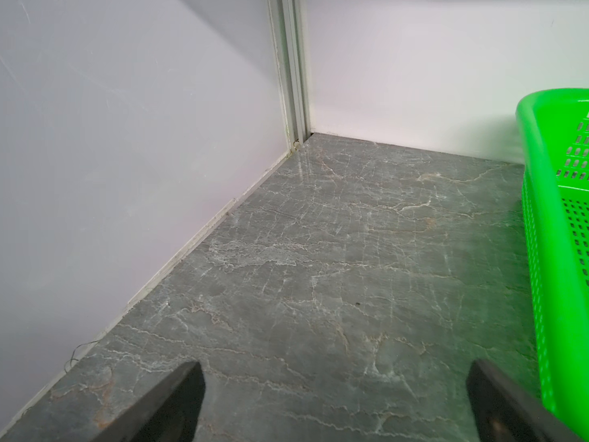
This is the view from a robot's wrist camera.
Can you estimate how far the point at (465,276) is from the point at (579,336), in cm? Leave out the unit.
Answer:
14.0
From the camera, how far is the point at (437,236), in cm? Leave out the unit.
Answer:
25.8
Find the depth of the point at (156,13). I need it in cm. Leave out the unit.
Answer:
27.5
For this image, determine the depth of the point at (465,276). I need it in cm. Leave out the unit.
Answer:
21.9
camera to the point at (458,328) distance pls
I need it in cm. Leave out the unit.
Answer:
19.0
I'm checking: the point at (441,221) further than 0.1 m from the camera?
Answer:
Yes
